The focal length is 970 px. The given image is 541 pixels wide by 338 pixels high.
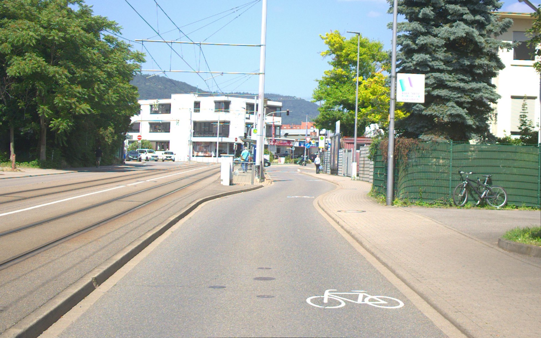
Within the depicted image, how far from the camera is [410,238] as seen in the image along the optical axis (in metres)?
17.2

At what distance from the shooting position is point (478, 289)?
1085 cm

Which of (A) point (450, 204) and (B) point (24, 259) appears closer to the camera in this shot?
(B) point (24, 259)

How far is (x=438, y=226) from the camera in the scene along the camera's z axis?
1996 centimetres

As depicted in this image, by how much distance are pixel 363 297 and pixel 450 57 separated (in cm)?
2513

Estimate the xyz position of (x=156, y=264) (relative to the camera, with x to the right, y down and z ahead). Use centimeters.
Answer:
(-153, 135, 1321)

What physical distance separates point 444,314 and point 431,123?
86.8 ft

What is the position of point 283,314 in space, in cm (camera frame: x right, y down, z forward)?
(14, 142, 924)

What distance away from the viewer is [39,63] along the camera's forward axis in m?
60.9

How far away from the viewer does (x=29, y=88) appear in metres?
62.2

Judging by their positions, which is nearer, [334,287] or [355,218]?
[334,287]

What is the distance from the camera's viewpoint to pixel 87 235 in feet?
51.6

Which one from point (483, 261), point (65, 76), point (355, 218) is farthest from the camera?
point (65, 76)

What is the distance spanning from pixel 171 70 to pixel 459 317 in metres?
45.2

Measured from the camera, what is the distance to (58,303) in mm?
8903

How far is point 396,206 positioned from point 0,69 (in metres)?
45.8

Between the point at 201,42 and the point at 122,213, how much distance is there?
32.7m

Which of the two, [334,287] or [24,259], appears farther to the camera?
[24,259]

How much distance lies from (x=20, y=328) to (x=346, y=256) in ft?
25.1

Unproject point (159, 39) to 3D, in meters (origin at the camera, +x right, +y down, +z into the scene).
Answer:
(-6.01, -6.86, 53.02)

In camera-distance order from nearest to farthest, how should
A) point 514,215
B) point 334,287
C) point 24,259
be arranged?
point 334,287 → point 24,259 → point 514,215

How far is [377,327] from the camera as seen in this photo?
28.4ft

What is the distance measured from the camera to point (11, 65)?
67.2 metres
